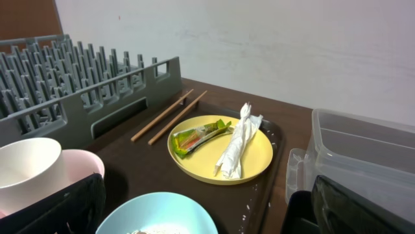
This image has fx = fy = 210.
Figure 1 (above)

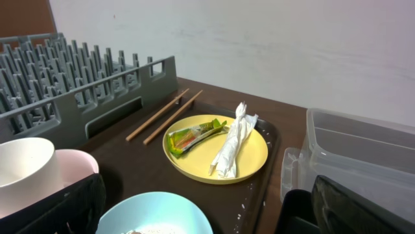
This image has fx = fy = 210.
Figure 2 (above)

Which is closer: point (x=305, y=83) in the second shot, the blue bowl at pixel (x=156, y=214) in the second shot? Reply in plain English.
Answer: The blue bowl at pixel (x=156, y=214) in the second shot.
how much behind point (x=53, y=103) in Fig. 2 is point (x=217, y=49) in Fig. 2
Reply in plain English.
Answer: Approximately 0.298 m.
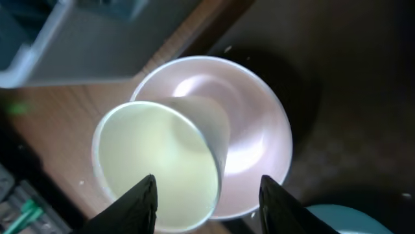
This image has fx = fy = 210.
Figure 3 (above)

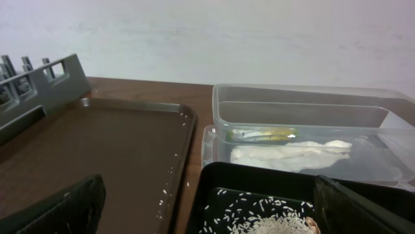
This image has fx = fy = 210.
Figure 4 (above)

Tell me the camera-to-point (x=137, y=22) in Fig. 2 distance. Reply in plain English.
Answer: Estimated at 0.697 m.
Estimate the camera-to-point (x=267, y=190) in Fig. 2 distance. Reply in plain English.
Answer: I'd estimate 0.313 m.
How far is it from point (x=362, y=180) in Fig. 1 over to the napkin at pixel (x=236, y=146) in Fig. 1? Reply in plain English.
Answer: Approximately 0.169 m.
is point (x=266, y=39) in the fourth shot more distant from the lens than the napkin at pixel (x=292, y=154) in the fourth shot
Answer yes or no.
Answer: yes
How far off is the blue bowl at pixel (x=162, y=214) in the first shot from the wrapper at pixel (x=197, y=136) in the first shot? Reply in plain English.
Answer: Straight line: 0.171 m.
